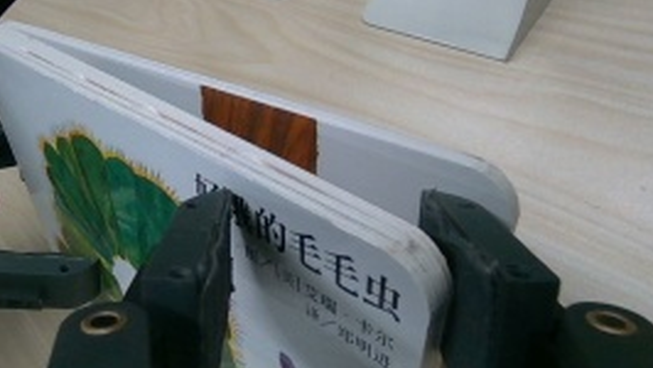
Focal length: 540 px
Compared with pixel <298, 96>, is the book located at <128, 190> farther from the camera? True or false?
false
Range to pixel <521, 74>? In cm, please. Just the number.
23.4
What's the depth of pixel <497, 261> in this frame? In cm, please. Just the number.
7.4
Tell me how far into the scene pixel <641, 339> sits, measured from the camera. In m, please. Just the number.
0.067
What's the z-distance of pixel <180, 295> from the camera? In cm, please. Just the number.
6.9
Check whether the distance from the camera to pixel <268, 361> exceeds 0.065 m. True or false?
true
